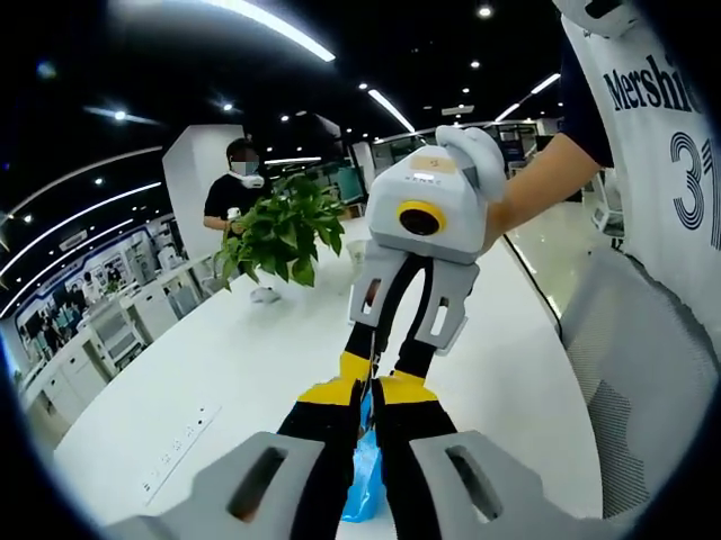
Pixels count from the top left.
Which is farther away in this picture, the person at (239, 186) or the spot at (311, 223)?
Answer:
The person at (239, 186).
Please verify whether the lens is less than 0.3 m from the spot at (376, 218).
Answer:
Yep.
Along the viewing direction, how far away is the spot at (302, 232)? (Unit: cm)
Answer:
56.2 cm.
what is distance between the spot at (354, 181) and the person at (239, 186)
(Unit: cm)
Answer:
85.9 cm.
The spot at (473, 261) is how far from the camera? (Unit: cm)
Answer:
14.8 cm.
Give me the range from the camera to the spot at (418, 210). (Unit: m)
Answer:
0.117 m.
